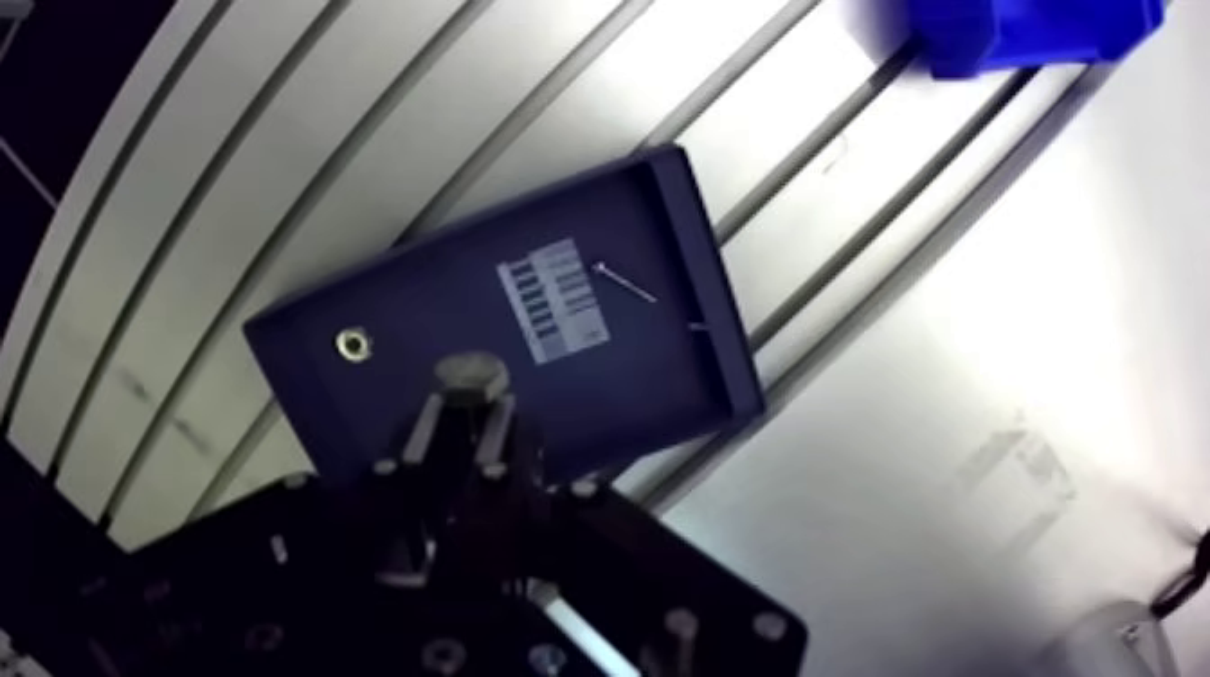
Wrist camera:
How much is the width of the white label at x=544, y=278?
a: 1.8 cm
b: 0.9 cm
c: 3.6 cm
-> c
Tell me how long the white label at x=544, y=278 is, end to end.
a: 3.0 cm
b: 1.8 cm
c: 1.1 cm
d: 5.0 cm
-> d
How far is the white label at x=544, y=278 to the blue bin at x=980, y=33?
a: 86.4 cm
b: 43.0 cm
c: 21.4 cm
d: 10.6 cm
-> c
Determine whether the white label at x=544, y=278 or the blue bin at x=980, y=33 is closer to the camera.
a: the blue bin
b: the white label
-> a
